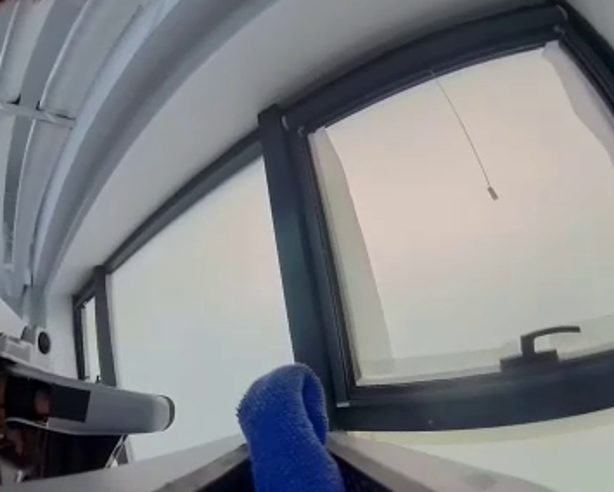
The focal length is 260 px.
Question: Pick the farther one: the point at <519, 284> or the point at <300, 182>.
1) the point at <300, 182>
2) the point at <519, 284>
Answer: 1) the point at <300, 182>

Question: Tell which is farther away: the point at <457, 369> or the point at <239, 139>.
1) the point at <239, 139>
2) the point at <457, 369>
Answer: 1) the point at <239, 139>

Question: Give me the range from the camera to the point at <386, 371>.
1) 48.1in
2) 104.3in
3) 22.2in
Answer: 3) 22.2in

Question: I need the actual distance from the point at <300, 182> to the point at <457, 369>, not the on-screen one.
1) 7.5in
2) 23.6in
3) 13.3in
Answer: 2) 23.6in

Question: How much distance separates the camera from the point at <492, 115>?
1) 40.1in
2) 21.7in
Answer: 2) 21.7in

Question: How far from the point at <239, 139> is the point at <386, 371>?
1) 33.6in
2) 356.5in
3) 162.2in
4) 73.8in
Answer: 1) 33.6in

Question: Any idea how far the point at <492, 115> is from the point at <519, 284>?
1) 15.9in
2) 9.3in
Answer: 1) 15.9in

